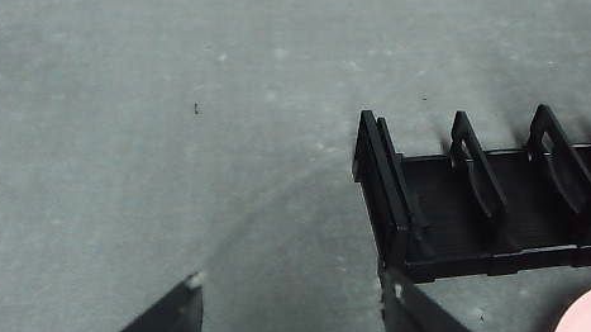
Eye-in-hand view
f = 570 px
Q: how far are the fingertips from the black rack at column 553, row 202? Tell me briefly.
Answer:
Around 41.7 centimeters, I'd say.
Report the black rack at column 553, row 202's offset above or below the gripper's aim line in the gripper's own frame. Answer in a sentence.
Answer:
It's 13.6 centimeters down.
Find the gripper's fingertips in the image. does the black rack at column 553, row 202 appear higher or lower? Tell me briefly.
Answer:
The black rack at column 553, row 202 is higher in the image.
